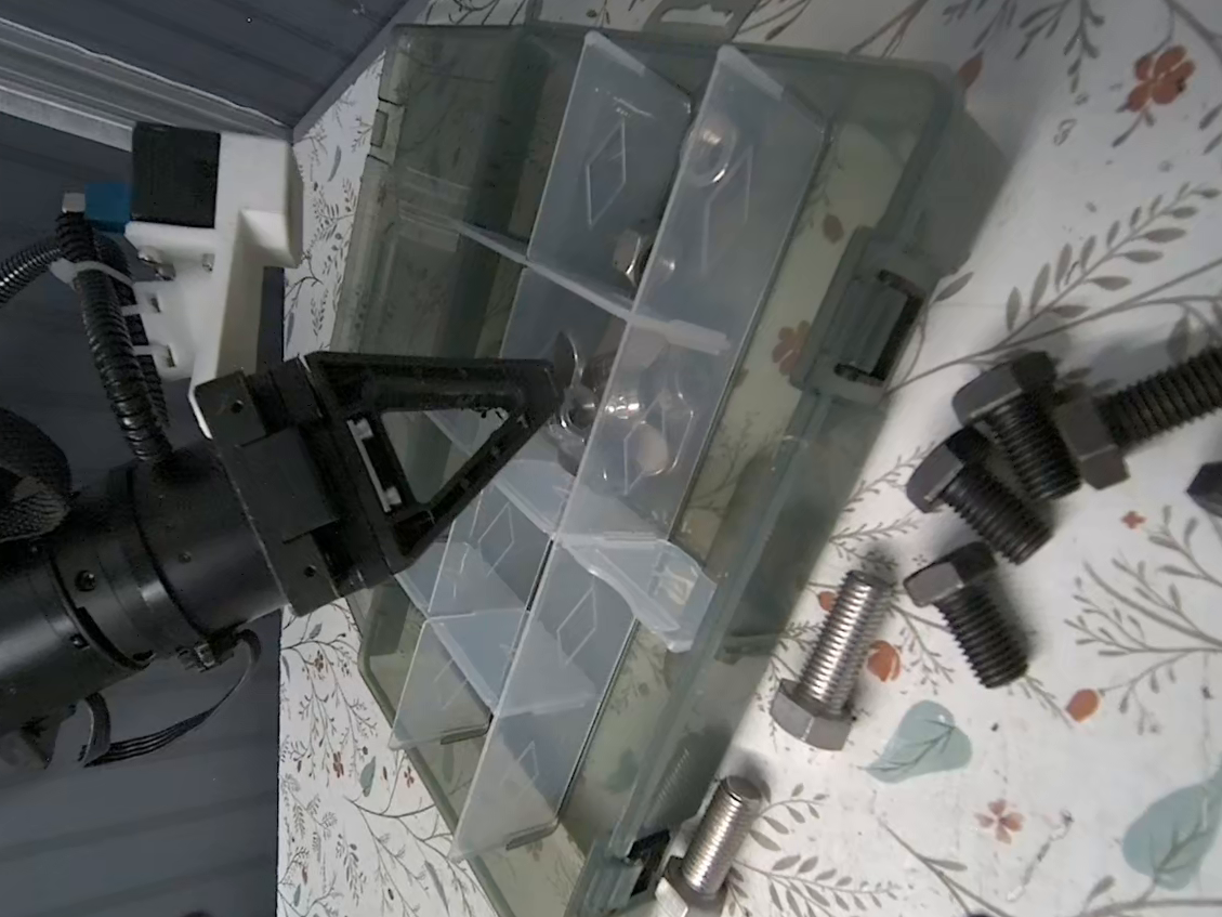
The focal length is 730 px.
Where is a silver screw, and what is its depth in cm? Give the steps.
Position in the image: (810, 705)
Edges: (802, 739), (861, 571)
Apparent span = √((861 − 802)² + (739 − 571)²) = 178 px
Actual span ≈ 5.0 cm
Distance from the camera = focal length × actual span ÷ apparent span = 730 × 5.0 ÷ 178 = 20.5 cm
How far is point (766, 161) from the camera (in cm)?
22.6
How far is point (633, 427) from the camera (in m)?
0.25
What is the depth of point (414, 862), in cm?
44.9
